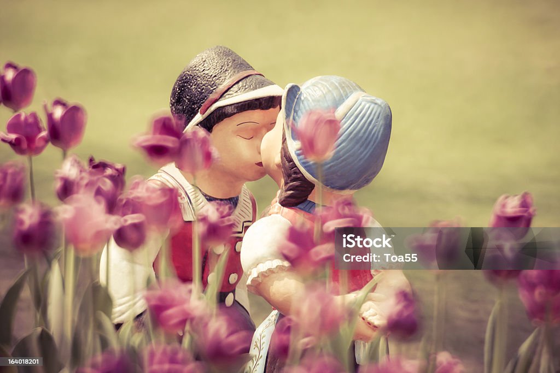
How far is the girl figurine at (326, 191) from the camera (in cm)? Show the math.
Endpoints: (337, 75), (352, 364)
Actual size ≈ 30.5 cm
Apparent size = √((352 − 337)² + (364 − 75)²) = 289 px
Focal length ≈ 6200 px
Distance = focal length × actual size ÷ apparent size = 6200 × 30.5 ÷ 289 = 654.3 cm
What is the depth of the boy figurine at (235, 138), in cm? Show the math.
Endpoints: (226, 48), (116, 328)
Actual size ≈ 32.4 cm
Apparent size = √((226 − 116)² + (328 − 48)²) = 301 px
Distance = focal length × actual size ÷ apparent size = 6200 × 32.4 ÷ 301 = 667.4 cm
